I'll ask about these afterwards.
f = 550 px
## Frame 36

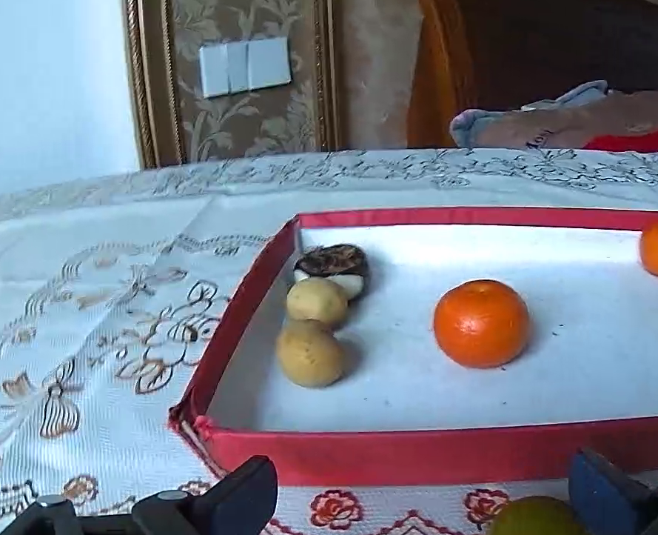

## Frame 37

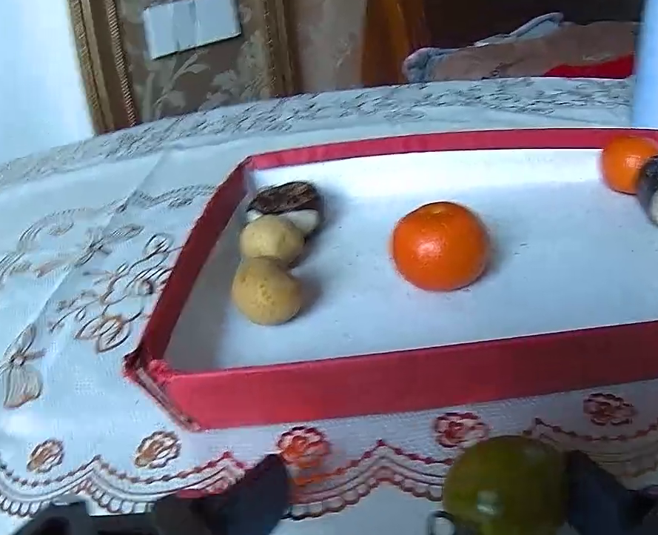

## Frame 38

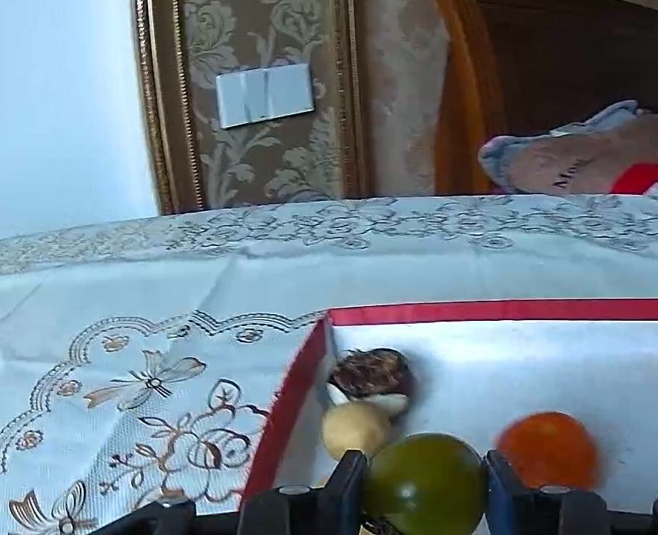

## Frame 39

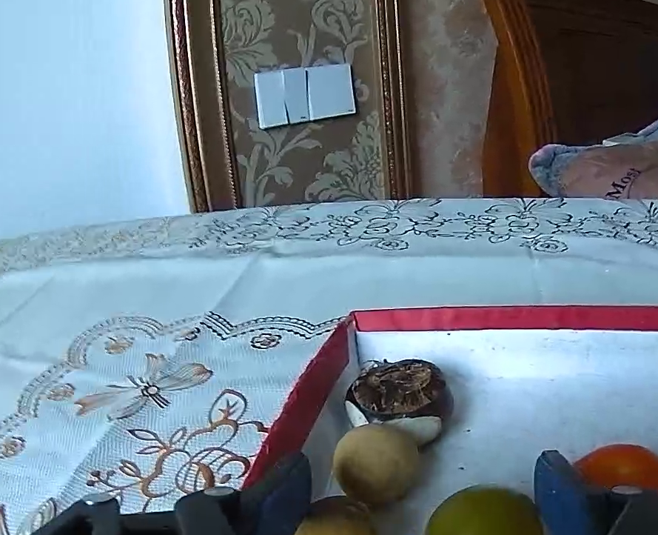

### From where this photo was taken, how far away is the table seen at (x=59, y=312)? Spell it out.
three hundred ninety-nine millimetres

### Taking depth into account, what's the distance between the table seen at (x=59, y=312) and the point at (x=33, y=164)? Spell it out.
five hundred eight millimetres

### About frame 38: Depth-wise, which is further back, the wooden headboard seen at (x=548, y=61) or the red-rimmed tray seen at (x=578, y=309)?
the wooden headboard

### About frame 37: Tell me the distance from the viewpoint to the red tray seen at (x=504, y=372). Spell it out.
one hundred seventy millimetres

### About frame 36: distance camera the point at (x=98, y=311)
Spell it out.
three hundred thirty-four millimetres

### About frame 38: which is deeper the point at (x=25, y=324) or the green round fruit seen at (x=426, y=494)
the point at (x=25, y=324)

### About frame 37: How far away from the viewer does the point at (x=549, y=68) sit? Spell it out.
one thousand fifty-eight millimetres

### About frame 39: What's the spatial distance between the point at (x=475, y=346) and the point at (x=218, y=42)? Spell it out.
seven hundred sixteen millimetres

